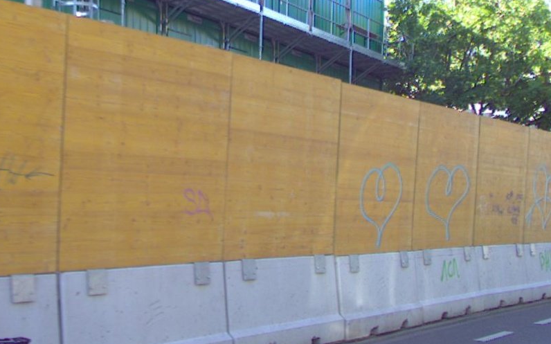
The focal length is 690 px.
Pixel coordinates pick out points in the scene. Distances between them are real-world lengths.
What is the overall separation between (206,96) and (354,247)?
3.15m

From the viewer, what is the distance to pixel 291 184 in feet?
25.6

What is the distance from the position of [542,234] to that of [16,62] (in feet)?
37.2

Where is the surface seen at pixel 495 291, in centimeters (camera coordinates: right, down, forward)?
(341, 184, 1189)

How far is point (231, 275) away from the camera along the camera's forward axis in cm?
693

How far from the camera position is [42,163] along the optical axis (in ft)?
17.1

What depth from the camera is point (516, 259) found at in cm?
1278

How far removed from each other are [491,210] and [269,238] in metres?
5.76

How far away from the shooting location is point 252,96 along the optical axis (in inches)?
282

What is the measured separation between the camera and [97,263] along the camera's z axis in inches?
221

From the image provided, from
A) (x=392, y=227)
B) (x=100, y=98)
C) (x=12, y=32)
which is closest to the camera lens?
(x=12, y=32)

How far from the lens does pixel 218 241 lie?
6.82 metres

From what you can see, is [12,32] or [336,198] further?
[336,198]

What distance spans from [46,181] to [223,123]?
2134mm

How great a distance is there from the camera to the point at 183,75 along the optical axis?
638cm

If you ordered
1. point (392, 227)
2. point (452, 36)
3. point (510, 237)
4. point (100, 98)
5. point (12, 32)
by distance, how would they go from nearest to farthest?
1. point (12, 32)
2. point (100, 98)
3. point (392, 227)
4. point (510, 237)
5. point (452, 36)

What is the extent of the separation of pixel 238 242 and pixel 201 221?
0.62 m

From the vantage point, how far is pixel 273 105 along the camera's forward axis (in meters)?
7.44

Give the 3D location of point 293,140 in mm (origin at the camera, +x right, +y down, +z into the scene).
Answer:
(165, -325, 7763)

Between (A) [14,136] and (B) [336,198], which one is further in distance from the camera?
(B) [336,198]

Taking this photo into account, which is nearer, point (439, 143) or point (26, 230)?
point (26, 230)

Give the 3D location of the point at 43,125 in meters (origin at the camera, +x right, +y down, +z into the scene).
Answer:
(-1.80, -0.36, 5.18)

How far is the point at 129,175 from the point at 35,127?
1033 mm
